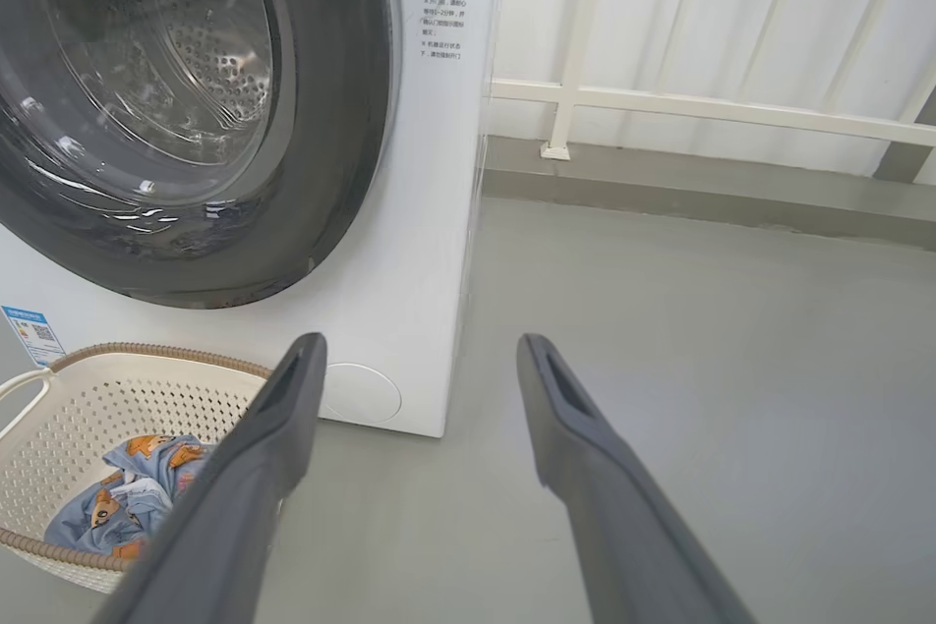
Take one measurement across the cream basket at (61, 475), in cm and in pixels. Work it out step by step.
True span: about 22.0 cm
Edges: (8, 548), (158, 344)
Span in pixels = sqrt((158 - 8)^2 + (548 - 344)^2) = 253 px
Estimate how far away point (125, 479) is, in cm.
45.6
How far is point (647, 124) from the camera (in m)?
1.20
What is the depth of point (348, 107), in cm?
31.4
